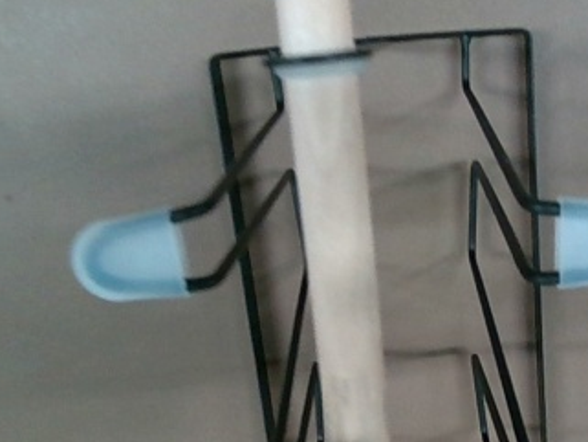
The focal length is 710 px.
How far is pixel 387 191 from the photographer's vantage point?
30.9 centimetres

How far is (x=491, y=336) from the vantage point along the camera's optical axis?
0.32 metres

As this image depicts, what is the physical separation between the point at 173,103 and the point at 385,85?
0.297 feet

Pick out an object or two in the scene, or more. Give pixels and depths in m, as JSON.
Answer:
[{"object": "pegs", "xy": [138, 259], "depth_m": 0.167}]

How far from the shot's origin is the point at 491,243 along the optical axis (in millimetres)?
307

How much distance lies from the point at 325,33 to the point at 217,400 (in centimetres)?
25.6

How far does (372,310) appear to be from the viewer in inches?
5.44

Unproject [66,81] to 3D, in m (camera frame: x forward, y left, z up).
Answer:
(0.320, 0.094, 0.059)

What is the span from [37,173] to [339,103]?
0.24 meters

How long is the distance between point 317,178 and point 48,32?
8.80 inches

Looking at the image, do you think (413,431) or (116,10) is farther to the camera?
(413,431)

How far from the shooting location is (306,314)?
331 mm

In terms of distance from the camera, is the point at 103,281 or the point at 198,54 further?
the point at 198,54

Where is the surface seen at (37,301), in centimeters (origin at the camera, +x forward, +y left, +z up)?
(35.0, 11.6, -3.7)

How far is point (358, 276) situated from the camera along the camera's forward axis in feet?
0.44

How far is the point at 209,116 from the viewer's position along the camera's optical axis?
313 millimetres

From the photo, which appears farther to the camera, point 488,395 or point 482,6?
point 488,395

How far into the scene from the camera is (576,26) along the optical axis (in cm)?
27.8
